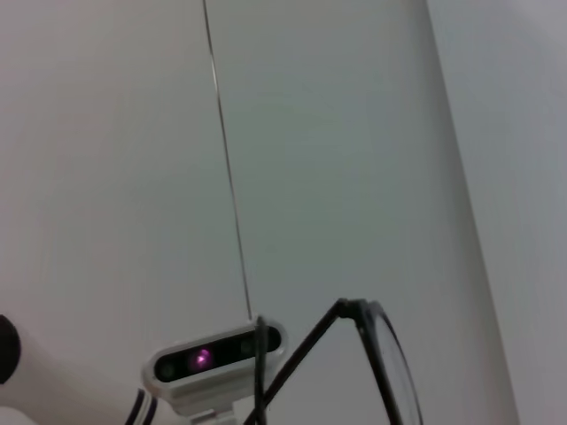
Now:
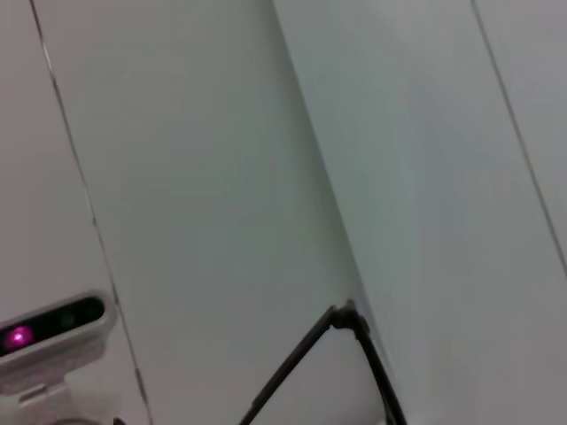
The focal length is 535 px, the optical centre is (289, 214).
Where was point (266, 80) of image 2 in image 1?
[417, 115]
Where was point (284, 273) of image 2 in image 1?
[413, 314]
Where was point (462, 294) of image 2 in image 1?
out of view
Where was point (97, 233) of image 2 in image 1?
[237, 249]
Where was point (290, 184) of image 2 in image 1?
[429, 223]
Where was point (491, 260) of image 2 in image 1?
out of view
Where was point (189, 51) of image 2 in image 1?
[344, 83]
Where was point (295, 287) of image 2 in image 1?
[422, 331]
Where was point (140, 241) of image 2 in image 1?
[274, 262]
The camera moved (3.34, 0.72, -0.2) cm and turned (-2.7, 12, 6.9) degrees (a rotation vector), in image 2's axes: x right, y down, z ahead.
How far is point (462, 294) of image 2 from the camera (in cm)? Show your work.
In image 1: out of view, so can't triangulate
Depth ≈ 65.4 cm
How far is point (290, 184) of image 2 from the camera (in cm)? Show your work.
In image 1: (429, 223)
Lens distortion: small
Without the rotation = (429, 223) rotated by (2.7, -12, -6.9) degrees = (313, 188)
Disparity in x = 313 - 290 = 23 px
Pixels from centre = 313 - 289 = 24 px
Depth = (focal length · move right - pixels from centre · move ahead) / disparity = (535 · 3.34 - 24 · (-0.2)) / 23 = (1786.9 - (-4.8)) / 23 = 1791.7 / 23 = 77.9 cm
